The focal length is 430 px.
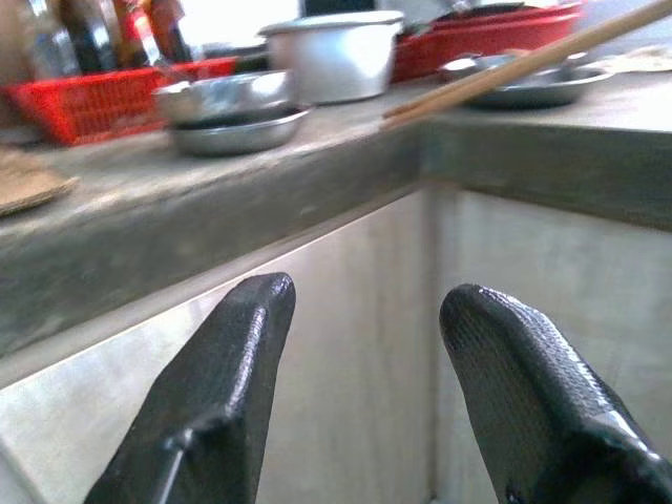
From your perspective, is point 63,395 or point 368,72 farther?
point 368,72

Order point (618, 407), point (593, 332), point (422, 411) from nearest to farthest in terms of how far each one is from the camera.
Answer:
point (618, 407) → point (593, 332) → point (422, 411)

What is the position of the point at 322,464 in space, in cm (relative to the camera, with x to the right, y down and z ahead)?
(-2.1, 28.6, 56.3)

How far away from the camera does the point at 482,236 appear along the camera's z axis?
20.94 inches

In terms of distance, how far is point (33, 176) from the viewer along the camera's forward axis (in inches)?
15.48

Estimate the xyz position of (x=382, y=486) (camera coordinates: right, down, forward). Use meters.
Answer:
(0.073, 0.394, 0.703)

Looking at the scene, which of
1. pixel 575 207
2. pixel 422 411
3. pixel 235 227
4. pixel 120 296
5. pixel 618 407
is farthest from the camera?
pixel 422 411

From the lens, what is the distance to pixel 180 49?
25.30 inches

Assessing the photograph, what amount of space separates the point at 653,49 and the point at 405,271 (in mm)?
636

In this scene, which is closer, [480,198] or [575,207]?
[575,207]

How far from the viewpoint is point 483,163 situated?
0.472 m

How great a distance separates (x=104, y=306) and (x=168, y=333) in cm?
5.7

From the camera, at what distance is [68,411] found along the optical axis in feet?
1.038

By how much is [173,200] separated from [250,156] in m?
0.100

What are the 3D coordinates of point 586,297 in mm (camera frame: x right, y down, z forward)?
(273, 53, 467)

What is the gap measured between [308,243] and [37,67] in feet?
1.408

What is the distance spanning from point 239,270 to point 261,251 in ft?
0.089

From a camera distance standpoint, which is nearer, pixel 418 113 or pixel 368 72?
pixel 418 113

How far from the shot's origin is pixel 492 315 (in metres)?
0.081

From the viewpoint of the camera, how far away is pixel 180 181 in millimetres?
348

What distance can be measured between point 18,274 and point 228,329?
0.896 feet

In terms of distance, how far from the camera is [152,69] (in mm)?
589

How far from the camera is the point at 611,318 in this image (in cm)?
45.6
